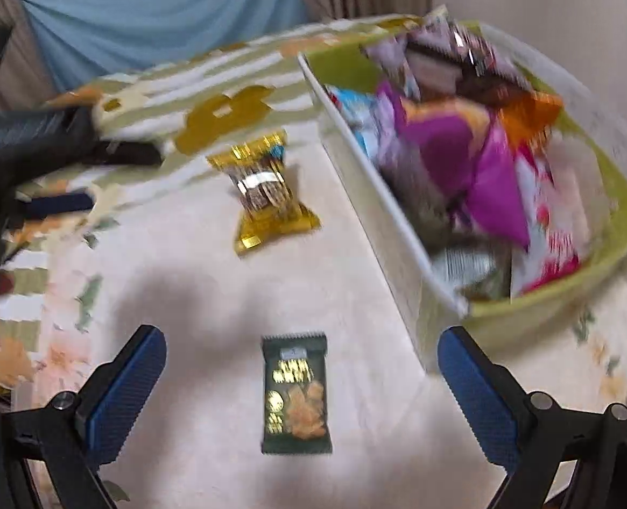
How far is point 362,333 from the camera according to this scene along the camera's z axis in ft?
0.784

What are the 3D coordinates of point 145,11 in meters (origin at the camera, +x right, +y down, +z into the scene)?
(-0.666, -0.966, 0.928)

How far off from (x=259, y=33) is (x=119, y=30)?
610mm

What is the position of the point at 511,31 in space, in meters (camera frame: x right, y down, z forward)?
(0.630, -0.678, 0.720)

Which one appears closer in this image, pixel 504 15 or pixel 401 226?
pixel 401 226

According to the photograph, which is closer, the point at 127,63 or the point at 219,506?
the point at 219,506

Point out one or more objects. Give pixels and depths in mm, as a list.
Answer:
- cream bedspread (352,504): 173 mm
- dark green snack packet (297,393): 224 mm

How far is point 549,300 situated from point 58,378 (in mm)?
414

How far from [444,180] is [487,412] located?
0.145 metres

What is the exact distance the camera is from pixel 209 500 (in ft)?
0.602

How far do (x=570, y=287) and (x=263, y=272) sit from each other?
0.234 meters

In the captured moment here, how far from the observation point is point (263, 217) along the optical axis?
30.6 cm

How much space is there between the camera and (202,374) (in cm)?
24.0

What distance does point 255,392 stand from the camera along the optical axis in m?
0.228

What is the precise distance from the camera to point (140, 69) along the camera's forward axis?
1117 mm

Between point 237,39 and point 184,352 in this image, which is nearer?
point 184,352

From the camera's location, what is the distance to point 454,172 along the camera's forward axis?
0.184m

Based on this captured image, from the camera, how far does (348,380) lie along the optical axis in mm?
222
